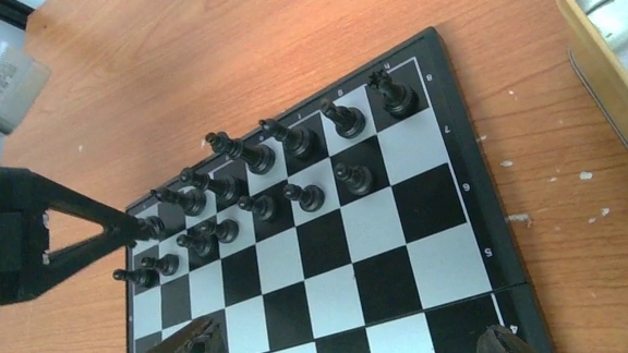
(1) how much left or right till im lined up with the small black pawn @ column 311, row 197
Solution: 0.9 inches to the left, roughly.
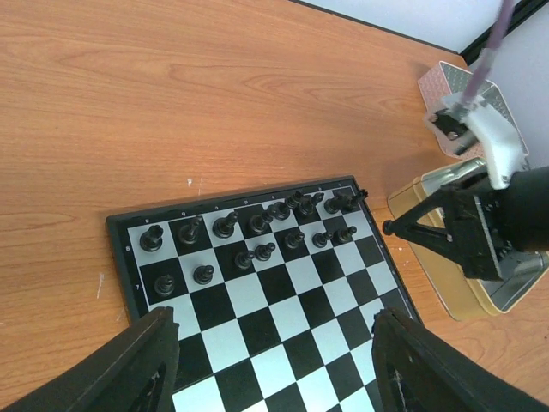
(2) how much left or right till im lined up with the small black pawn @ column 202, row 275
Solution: 2.3 inches to the left, roughly.
